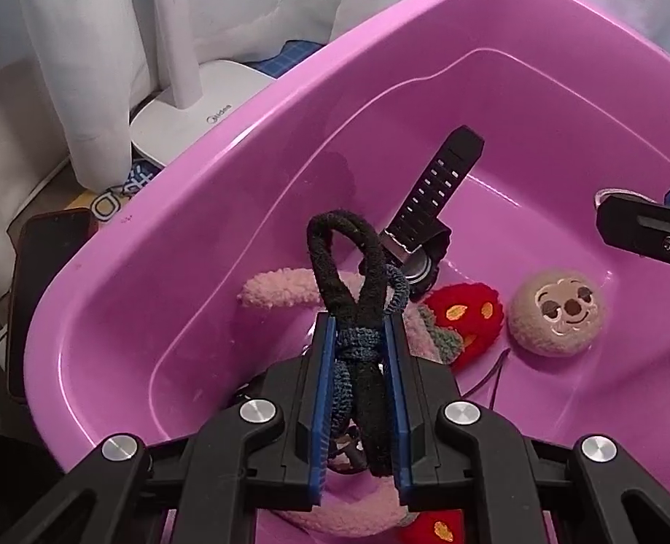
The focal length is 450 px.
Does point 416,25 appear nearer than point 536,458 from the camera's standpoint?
No

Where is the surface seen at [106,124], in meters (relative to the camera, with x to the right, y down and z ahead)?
(-0.171, -0.104, 0.288)

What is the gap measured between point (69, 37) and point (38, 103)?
4.74 inches

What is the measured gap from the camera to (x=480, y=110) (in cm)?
31.9

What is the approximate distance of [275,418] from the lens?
80 mm

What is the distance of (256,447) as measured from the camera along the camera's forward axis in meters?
0.08

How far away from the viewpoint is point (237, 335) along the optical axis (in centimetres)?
22.6

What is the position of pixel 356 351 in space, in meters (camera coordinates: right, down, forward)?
(0.005, 0.021, 0.115)

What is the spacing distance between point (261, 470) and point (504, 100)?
0.32 metres

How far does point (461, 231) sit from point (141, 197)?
273 mm

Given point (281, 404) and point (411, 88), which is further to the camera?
point (411, 88)

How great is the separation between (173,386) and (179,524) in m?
0.14

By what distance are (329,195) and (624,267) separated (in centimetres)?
27.3

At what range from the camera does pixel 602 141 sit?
0.901 feet

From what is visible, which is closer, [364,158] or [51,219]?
[364,158]

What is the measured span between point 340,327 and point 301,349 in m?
0.18

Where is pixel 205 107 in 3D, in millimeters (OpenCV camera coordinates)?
(-118, -144, 369)

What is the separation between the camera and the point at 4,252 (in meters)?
0.29

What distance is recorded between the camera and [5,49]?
9.07 inches

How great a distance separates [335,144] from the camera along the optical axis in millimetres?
203

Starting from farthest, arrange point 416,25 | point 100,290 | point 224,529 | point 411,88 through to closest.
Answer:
point 411,88
point 416,25
point 100,290
point 224,529

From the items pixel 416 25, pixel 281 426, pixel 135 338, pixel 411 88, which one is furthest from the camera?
pixel 411 88

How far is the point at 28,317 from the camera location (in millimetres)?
288
